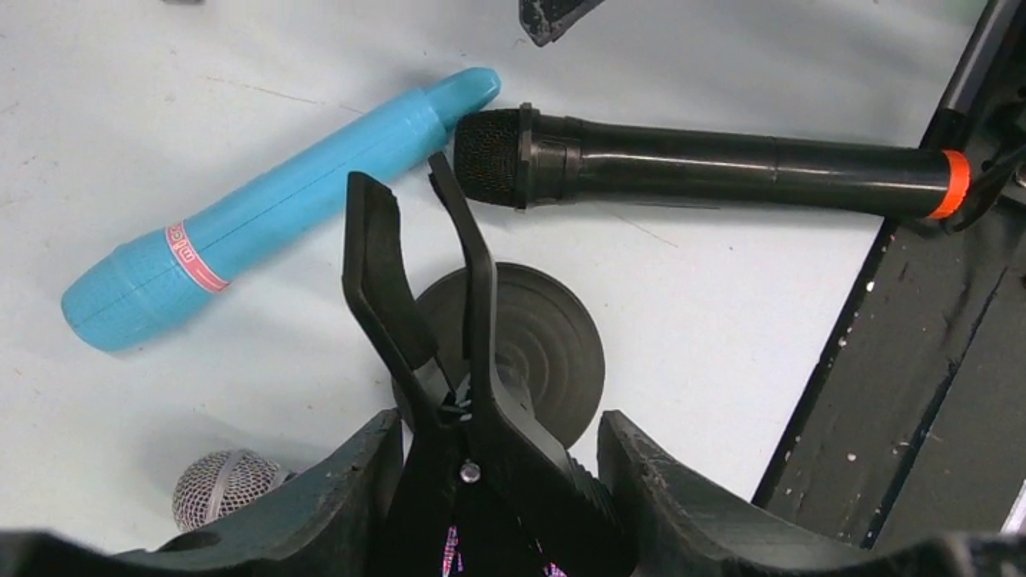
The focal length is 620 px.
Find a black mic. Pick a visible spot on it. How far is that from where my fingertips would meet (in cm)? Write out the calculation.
Where the fingertips would meet: at (504, 423), depth ~ 14.9 cm
Black mic: at (538, 158), depth ~ 27.6 cm
Ahead = object depth - fingertip depth = 27.6 - 14.9 = 12.7 cm
Right of the fingertips ~ 1.4 cm
Down from the fingertips ~ -10.2 cm
Distance = sqrt(ahead**2 + right**2 + down**2) = sqrt(12.7**2 + 1.4**2 + (-10.2)**2) = 16.3 cm
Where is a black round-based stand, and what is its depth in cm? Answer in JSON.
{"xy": [550, 347], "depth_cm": 31.0}
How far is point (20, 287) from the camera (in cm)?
32.7
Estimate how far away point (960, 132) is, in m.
0.311
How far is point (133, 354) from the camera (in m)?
0.328
